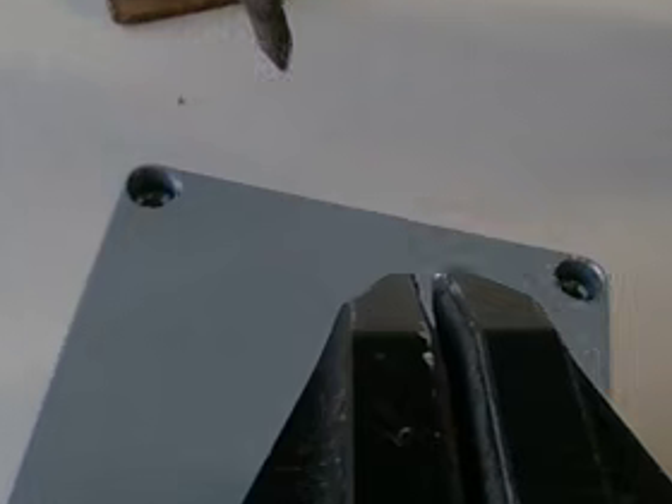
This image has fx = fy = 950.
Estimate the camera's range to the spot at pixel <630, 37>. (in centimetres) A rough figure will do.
27 centimeters

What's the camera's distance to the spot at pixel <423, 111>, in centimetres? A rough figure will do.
24 centimeters

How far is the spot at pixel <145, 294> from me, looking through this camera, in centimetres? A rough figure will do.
13 centimeters

